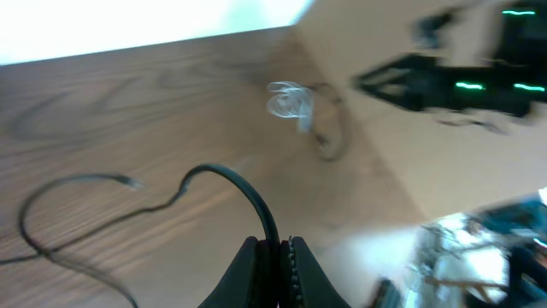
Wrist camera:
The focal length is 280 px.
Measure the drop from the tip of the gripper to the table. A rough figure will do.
Approximately 38cm.

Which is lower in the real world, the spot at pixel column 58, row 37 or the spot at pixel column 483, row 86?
The spot at pixel column 58, row 37.

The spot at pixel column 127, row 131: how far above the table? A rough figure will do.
Approximately 0cm.

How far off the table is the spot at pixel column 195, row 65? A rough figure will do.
Approximately 0cm.

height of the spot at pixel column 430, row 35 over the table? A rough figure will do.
Approximately 39cm.

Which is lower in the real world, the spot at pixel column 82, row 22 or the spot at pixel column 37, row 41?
The spot at pixel column 37, row 41.

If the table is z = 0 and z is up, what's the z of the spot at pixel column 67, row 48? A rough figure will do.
Approximately 2cm.

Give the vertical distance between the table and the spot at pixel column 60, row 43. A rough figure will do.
Approximately 3cm.

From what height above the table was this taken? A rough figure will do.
Approximately 46cm.

